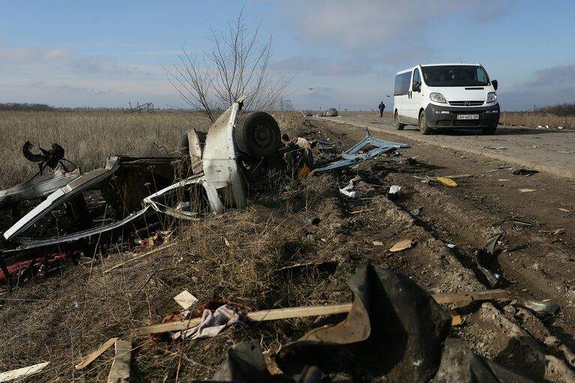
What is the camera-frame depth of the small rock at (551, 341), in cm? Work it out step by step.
Edge pixels: (543, 340), (560, 342)
True size across the view: about 9.8 cm
Size in the image = sqrt((560 - 543)^2 + (342 - 340)^2) = 17 px
Focal length: about 420 px
Distance = focal length * true size / size in the image = 420 * 9.8 / 17 = 242.1 cm
